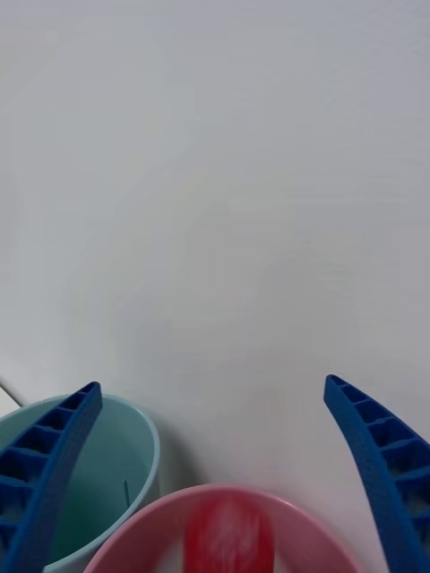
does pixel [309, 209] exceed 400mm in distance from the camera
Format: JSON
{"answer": false}
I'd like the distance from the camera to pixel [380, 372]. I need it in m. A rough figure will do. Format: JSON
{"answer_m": 0.19}
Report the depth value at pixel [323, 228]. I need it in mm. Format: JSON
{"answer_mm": 182}
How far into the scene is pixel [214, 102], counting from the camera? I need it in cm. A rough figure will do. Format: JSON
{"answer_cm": 20}
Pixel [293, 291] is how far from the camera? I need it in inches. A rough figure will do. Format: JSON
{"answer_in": 8}
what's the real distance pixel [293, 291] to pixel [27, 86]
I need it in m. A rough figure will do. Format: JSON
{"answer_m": 0.32}
